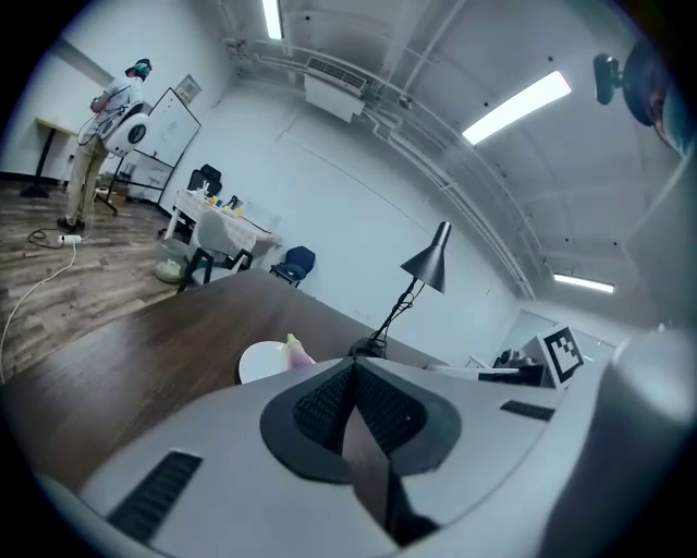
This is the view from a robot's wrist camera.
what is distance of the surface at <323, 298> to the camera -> 2.577 m
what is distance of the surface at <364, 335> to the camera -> 0.651 m
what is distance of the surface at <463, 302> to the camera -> 3.021 m
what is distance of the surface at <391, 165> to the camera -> 2.449 m
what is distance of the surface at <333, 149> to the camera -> 2.284 m
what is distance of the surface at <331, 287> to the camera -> 2.573 m
